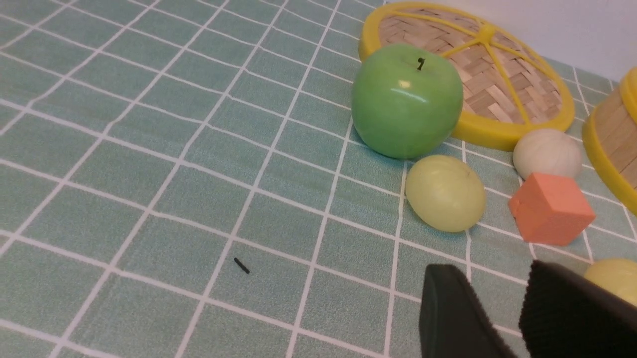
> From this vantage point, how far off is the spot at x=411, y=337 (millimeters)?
239 millimeters
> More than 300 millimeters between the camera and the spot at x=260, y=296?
no
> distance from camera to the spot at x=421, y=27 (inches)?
17 inches
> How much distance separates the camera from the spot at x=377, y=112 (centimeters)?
30 centimeters
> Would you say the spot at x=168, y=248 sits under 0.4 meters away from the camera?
yes
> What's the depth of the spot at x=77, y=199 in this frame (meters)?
0.24 meters
